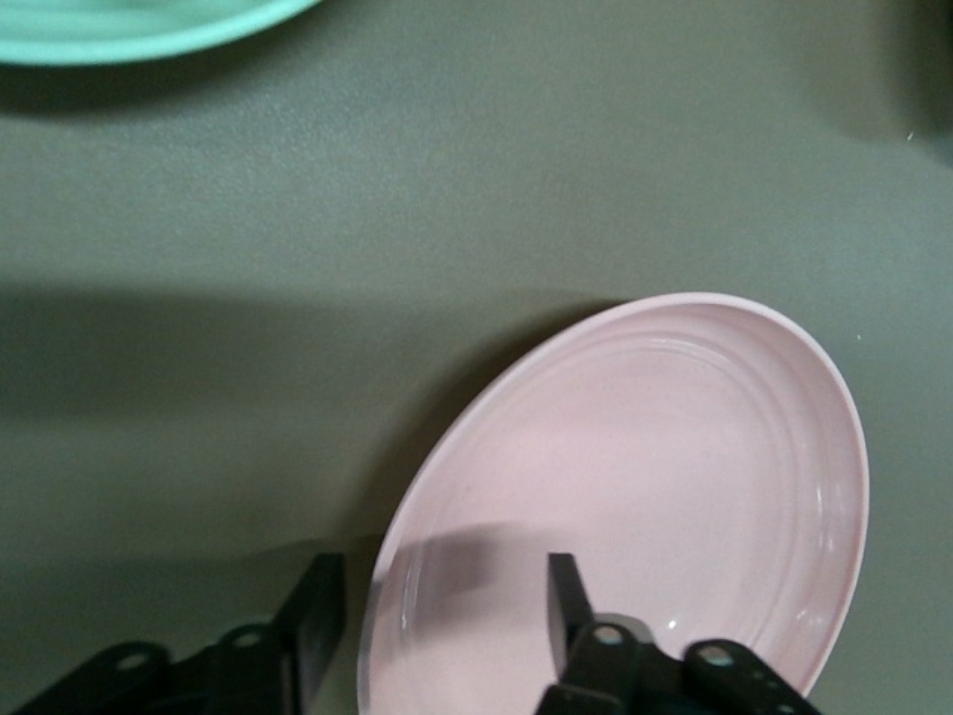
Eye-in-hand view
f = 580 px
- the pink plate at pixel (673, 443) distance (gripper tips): 88 mm
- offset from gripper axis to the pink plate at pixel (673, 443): right 75 mm, up 33 mm
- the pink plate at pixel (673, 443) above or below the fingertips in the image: above
